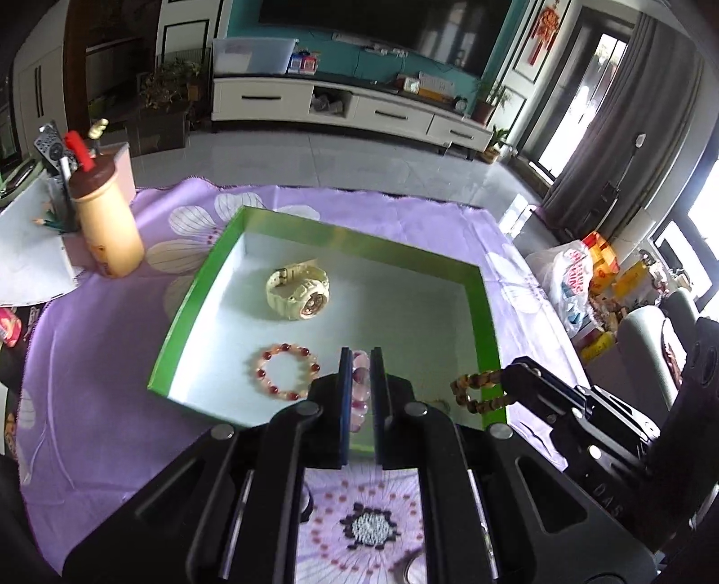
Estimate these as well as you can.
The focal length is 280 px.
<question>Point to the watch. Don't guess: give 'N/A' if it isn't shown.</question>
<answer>297,291</answer>
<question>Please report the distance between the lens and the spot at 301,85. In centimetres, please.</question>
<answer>About 127.9 cm.</answer>
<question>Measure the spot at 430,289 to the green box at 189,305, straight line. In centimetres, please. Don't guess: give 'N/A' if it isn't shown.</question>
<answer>About 26.4 cm.</answer>
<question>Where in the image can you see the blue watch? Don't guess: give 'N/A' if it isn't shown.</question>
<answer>N/A</answer>
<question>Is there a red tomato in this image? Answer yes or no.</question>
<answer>No.</answer>
